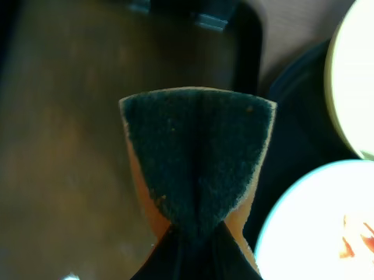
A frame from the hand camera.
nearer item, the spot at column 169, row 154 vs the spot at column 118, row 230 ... The spot at column 169, row 154.
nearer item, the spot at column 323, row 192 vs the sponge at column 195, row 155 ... The sponge at column 195, row 155.
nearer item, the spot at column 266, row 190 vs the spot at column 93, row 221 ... The spot at column 93, row 221.
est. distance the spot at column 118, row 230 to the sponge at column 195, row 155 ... 0.130 metres.
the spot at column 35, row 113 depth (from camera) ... 0.183 metres.
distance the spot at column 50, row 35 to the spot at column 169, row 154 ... 0.165 metres.
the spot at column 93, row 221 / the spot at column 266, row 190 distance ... 0.137 metres.
